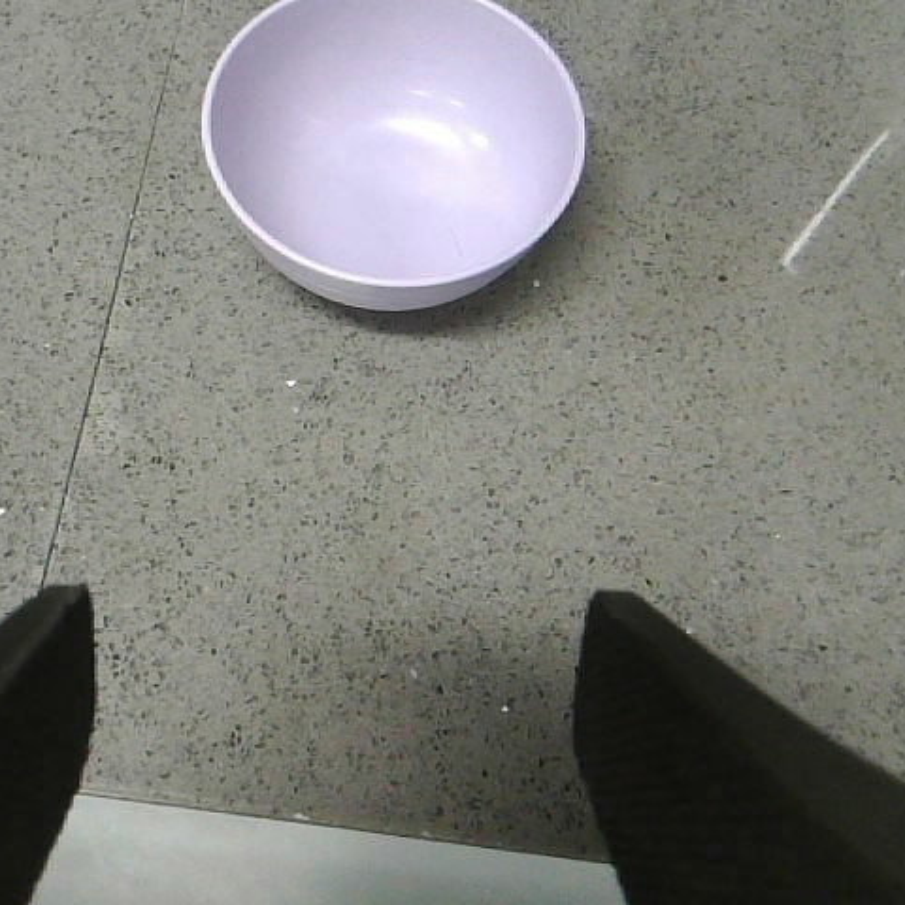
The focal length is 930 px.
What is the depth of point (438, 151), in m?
0.376
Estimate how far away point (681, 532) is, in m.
0.333
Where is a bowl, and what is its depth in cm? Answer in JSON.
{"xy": [393, 142], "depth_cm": 37.8}
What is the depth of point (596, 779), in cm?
11.3
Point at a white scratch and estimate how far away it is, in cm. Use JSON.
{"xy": [862, 161], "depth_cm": 40.1}
